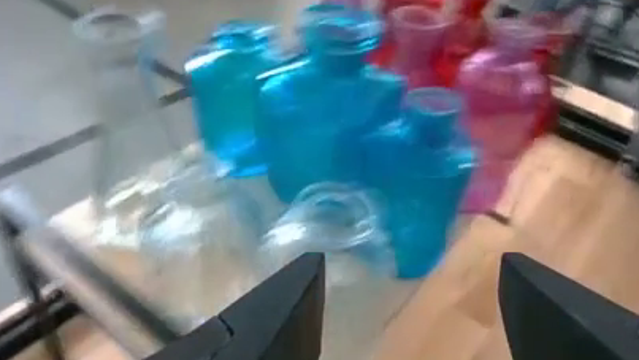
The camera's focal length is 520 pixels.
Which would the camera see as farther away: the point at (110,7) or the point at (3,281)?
the point at (110,7)
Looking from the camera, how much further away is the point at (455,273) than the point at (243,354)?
about 0.440 m
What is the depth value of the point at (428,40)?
about 0.329 m
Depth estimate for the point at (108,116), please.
about 0.269 m
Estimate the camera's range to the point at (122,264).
about 0.288 m
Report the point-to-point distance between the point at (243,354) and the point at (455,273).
about 0.470 m
